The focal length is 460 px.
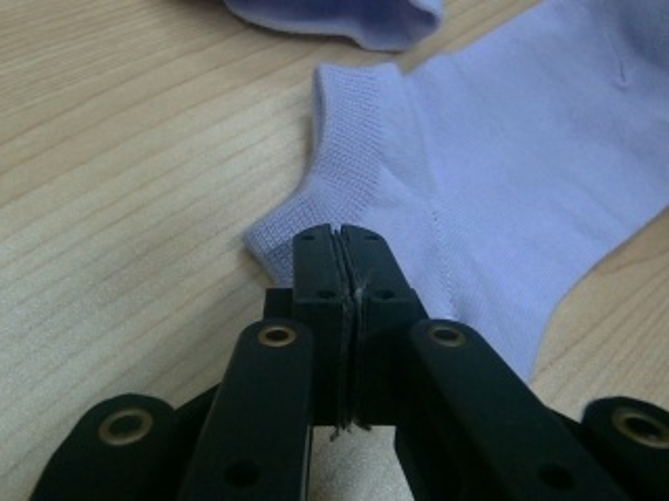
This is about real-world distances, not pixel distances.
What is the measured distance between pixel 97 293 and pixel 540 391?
0.355 feet

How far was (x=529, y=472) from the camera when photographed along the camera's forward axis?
47 millimetres

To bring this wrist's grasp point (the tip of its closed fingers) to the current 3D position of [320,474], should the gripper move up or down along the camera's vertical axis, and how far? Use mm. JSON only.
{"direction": "down", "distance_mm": 40}

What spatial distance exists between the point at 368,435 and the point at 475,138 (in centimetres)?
9.4

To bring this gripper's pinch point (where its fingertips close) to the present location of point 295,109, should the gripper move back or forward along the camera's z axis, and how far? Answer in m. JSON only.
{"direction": "forward", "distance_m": 0.023}

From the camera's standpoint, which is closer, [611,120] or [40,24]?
[40,24]

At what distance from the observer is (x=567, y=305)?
0.428 feet

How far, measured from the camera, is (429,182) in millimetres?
130

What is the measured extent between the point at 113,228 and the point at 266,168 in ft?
0.14

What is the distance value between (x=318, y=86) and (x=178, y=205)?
1.98 inches

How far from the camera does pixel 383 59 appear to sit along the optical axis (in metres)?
0.15

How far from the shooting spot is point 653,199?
0.15 meters

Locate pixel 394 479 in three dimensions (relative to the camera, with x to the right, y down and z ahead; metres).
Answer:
(0.013, 0.049, 0.099)

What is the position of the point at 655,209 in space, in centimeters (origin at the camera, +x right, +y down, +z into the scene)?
(10.1, -1.3, 15.2)

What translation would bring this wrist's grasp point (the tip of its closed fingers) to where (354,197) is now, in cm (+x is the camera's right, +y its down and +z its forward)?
(0.6, -2.1, 0.2)

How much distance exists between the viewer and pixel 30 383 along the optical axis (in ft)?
0.29

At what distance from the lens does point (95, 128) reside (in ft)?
0.38

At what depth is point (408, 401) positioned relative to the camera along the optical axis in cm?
6.8

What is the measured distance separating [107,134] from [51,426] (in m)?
0.07

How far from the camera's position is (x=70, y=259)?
100mm

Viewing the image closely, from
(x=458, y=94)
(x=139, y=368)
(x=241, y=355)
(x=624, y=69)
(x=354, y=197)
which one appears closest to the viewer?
(x=241, y=355)

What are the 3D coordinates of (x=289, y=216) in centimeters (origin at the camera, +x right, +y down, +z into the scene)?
(-1.1, -0.8, 10.4)

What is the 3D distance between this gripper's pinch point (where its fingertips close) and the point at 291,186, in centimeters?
2.9

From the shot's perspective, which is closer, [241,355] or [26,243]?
[241,355]

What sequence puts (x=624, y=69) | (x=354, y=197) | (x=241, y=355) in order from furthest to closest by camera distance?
(x=624, y=69) > (x=354, y=197) > (x=241, y=355)

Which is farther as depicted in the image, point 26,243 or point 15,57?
point 15,57

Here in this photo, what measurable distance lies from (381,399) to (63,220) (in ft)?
0.28
